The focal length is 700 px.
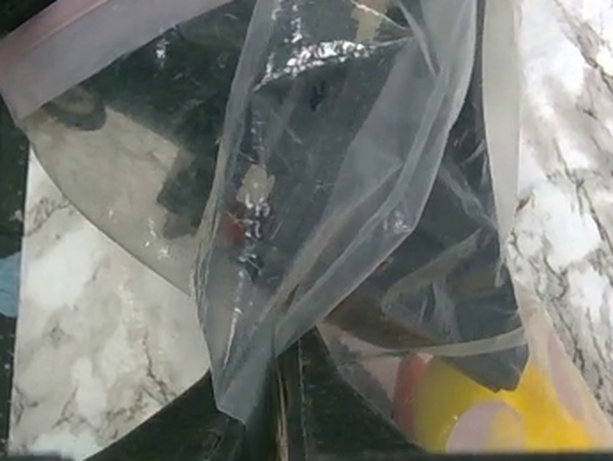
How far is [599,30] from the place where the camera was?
14.65 inches

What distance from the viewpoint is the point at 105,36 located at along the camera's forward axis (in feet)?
0.489

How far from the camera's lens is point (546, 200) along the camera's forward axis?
0.333 meters

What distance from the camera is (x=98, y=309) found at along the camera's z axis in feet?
1.052

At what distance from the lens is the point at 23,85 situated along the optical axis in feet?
0.531

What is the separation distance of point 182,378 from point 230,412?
21.5cm

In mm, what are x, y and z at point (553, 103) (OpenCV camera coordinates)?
(126, -65, 355)

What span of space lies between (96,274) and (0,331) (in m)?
0.052

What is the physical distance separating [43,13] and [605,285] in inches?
10.31

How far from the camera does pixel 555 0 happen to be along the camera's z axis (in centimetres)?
38.1

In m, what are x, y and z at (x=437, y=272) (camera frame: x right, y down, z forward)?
(0.030, 0.010, 0.158)

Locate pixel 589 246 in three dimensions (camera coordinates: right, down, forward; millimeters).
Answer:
(132, 7, 322)

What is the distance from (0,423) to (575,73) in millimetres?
329

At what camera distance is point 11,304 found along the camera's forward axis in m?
0.329

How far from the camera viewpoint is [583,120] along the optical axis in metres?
0.350

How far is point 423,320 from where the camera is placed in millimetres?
159
